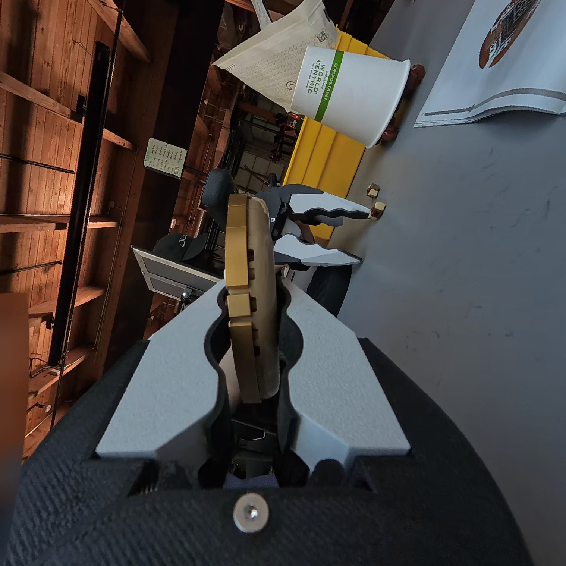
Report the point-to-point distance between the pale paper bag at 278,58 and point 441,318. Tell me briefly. Around 50.6 centimeters, point to point.
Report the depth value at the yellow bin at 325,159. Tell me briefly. Roughly 48.9 centimeters from the viewpoint.
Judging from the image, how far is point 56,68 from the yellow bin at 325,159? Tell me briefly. They're about 424.4 centimeters apart.
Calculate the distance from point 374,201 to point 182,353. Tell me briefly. The distance is about 33.3 centimeters.
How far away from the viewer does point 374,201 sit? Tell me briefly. I'd say 36.9 centimeters.
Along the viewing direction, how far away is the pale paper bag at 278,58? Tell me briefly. It's roughly 50.5 centimeters from the lens.
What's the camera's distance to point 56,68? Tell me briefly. Depth: 318.8 centimeters.
